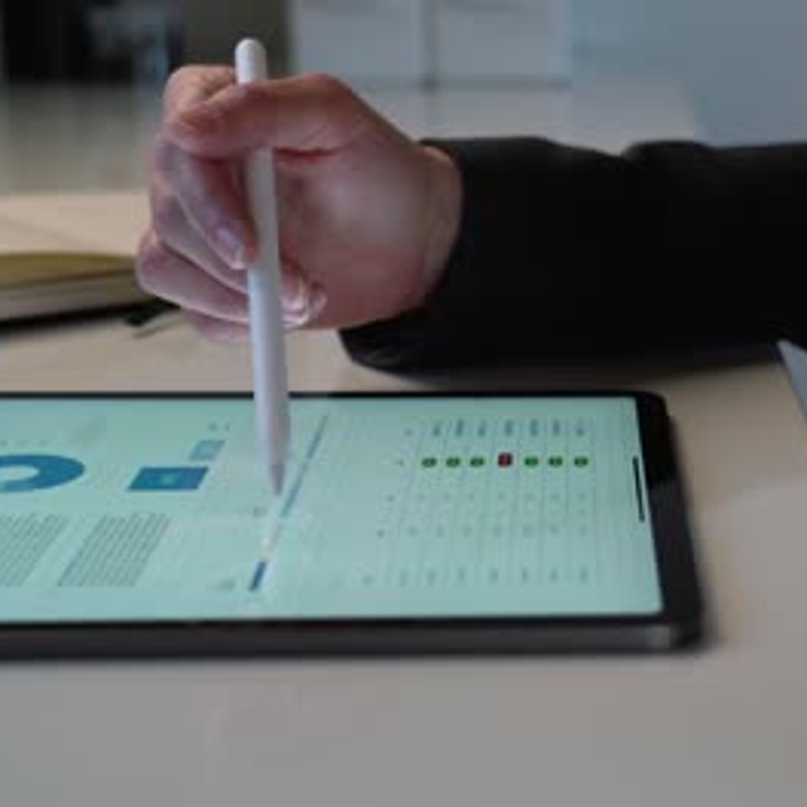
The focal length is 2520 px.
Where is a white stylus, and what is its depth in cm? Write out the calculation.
Position in the image: (267, 291)
Opposite edges: (252, 41), (276, 493)
Size in the image = √((276 - 252)² + (493 - 41)²) = 453 px
Real size ≈ 15.8 cm
Distance = focal length · real size / size in the image = 2520 · 15.8 / 453 = 87.9 cm
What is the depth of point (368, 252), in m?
1.049
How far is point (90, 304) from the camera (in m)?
1.150
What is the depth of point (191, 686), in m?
0.770
